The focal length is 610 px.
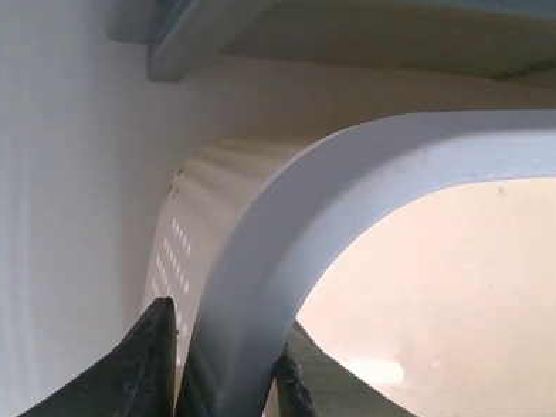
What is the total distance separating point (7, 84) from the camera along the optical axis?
0.294 meters

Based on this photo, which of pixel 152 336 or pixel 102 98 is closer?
pixel 152 336

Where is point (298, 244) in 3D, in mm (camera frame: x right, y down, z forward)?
(3, 6, 103)

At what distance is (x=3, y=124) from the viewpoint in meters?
0.294

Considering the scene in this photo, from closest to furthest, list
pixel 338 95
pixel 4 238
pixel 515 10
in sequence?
pixel 515 10
pixel 4 238
pixel 338 95

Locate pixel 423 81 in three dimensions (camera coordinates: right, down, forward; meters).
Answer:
(0.084, -0.074, 0.368)

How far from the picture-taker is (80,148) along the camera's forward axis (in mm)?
307

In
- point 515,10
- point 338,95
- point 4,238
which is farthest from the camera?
point 338,95

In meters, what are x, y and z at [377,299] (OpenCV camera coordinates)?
(0.054, 0.051, 0.340)

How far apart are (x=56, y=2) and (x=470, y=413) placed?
329 mm

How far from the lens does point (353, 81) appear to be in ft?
1.165

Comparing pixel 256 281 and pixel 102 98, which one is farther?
pixel 102 98

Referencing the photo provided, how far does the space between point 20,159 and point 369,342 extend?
211 mm

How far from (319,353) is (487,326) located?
11.33 inches

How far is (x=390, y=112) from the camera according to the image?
0.362 metres

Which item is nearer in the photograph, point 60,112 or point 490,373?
point 60,112

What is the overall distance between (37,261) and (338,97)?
7.38 inches

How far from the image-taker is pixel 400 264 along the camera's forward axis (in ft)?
1.114

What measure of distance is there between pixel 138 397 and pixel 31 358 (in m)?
0.249

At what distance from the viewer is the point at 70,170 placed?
1.002ft

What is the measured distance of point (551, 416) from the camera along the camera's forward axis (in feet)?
1.287

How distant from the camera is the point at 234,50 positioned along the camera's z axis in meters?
0.320

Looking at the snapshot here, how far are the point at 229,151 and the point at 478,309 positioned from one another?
0.177 metres
